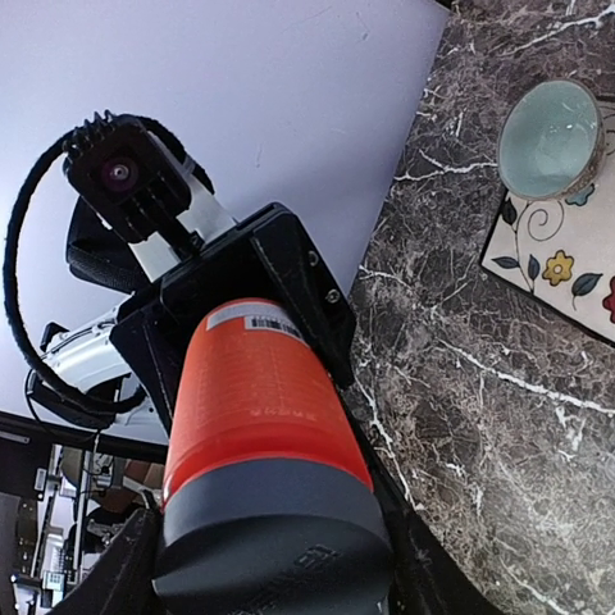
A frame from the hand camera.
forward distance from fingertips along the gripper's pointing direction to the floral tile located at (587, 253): 0.247 m
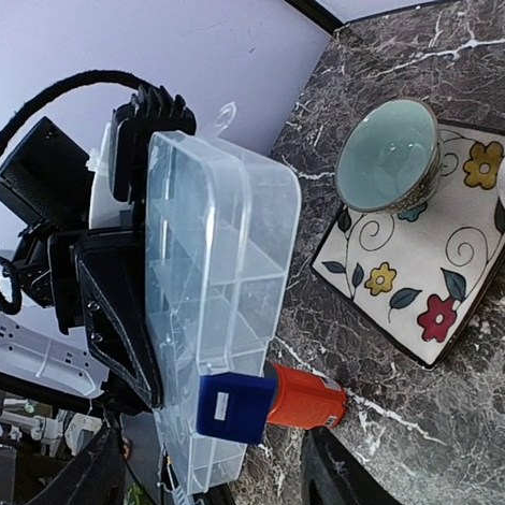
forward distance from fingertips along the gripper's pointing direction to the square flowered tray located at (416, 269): 0.201 m
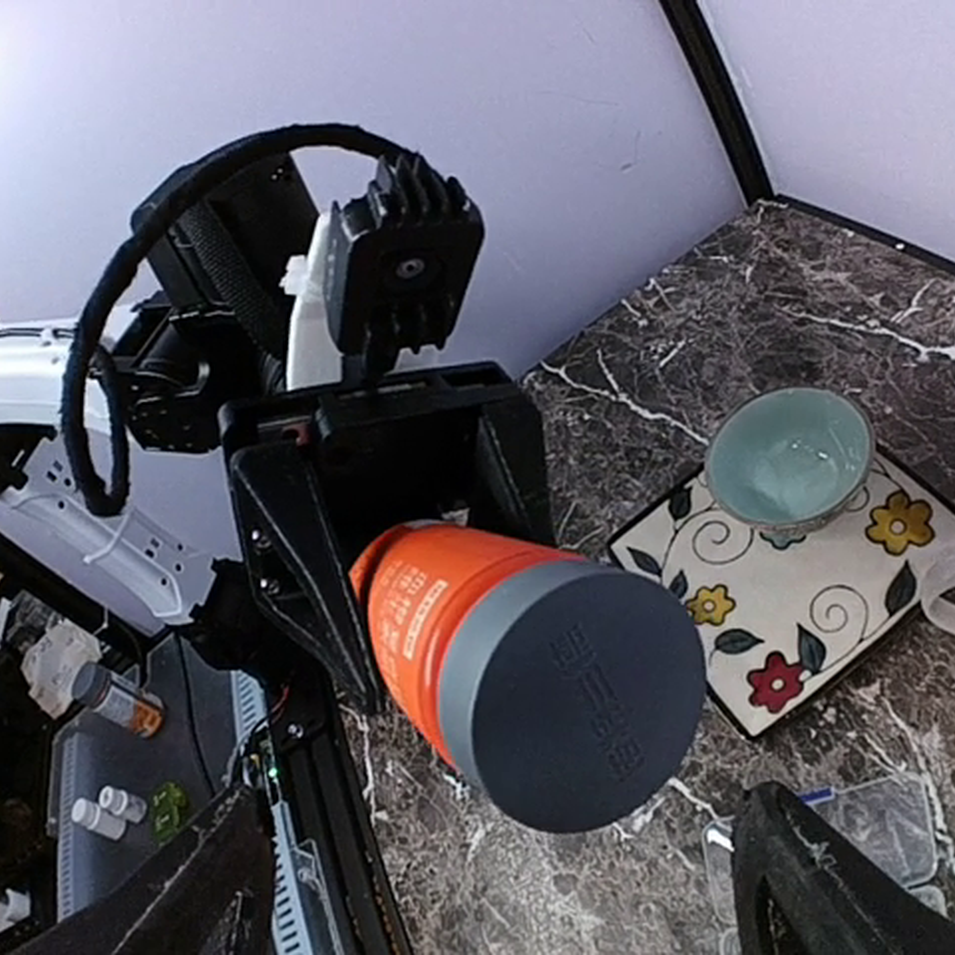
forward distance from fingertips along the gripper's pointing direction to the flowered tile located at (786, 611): 0.284 m
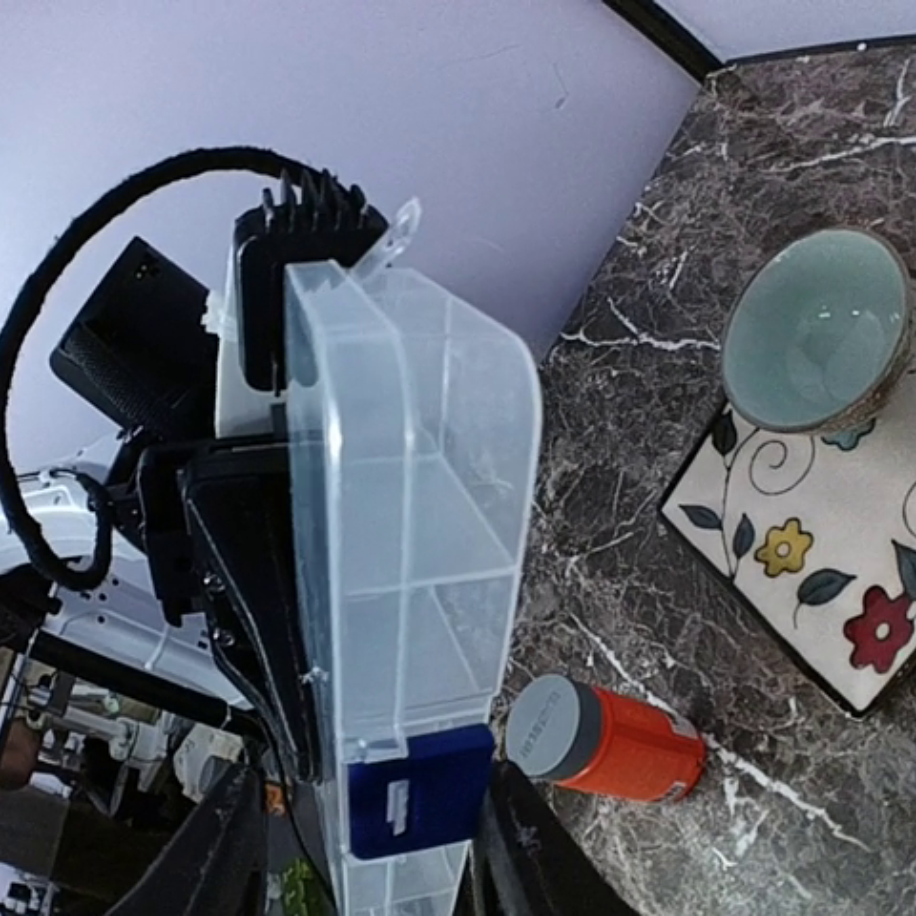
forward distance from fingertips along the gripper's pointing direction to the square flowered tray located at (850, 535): 0.163 m
